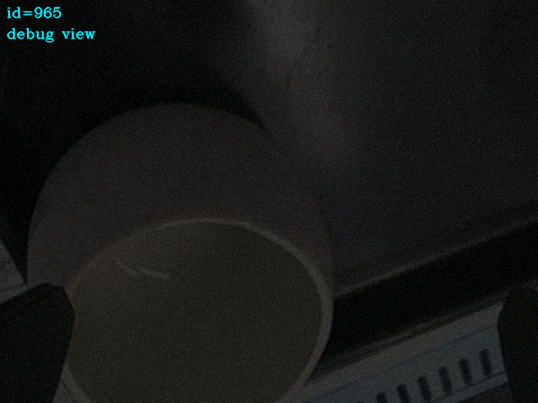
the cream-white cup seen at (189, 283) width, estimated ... 99 mm
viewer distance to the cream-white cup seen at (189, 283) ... 267 mm
